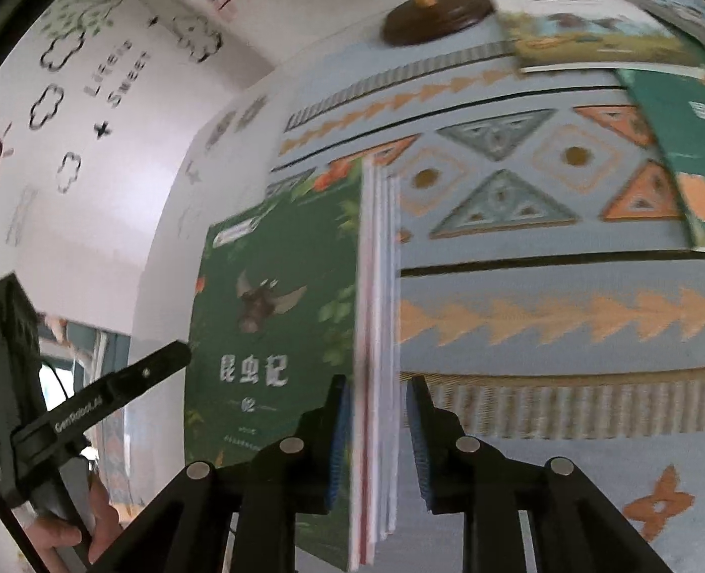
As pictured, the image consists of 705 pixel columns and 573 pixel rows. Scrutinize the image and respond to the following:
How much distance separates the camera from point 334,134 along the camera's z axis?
26.5 centimetres

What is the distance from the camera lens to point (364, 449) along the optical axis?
12.9 cm

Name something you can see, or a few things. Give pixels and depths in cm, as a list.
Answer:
- patterned mat (573, 272): 12.4 cm

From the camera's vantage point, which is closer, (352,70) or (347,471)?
(347,471)

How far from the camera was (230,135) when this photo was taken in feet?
1.467

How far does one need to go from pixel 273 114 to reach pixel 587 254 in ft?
1.307

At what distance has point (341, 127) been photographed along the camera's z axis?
0.863 feet

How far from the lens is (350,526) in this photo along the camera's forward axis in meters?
0.112

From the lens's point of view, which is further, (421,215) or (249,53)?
(249,53)

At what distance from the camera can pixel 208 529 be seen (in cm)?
4.9

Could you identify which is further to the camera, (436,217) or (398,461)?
(436,217)

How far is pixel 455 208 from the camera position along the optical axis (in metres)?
0.173

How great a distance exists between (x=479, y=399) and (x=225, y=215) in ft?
1.092

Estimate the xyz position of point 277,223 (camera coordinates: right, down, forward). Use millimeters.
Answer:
(-50, -43, 202)

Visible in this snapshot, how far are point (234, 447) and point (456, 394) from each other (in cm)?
14.0

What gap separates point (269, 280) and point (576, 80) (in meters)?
0.258

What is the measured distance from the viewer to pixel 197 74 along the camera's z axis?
1.358 meters

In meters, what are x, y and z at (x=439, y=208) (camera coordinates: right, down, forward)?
(0.052, -0.048, 0.179)
